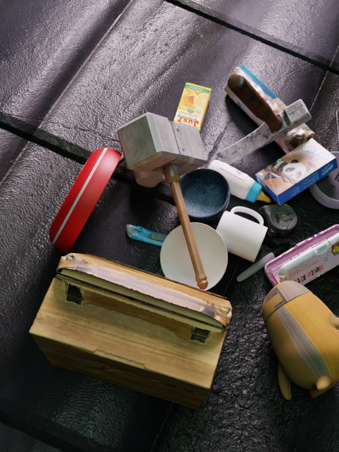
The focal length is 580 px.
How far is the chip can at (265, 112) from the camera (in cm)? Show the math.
Edges: (230, 74), (301, 144)
Real size parallel to the image plane ≈ 22.2 cm
Apparent size = sqrt((301 - 230)^2 + (144 - 74)^2) = 100 px
Depth = focal length * real size / apparent size = 580 * 22.2 / 100 = 128.8 cm
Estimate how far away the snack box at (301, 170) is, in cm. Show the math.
Edges: (267, 193), (330, 152)
Real size parallel to the image plane ≈ 15.8 cm
Apparent size = sqrt((330 - 267)^2 + (193 - 152)^2) = 75 px
Depth = focal length * real size / apparent size = 580 * 15.8 / 75 = 122.2 cm
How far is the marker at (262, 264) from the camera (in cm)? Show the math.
Edges: (237, 280), (289, 244)
Real size parallel to the image plane ≈ 12.9 cm
Apparent size = sqrt((289 - 237)^2 + (280 - 244)^2) = 63 px
Depth = focal length * real size / apparent size = 580 * 12.9 / 63 = 118.8 cm
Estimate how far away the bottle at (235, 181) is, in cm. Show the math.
Edges: (207, 166), (271, 201)
Real size parallel to the image plane ≈ 15.1 cm
Apparent size = sqrt((271 - 207)^2 + (201 - 166)^2) = 73 px
Depth = focal length * real size / apparent size = 580 * 15.1 / 73 = 120.0 cm
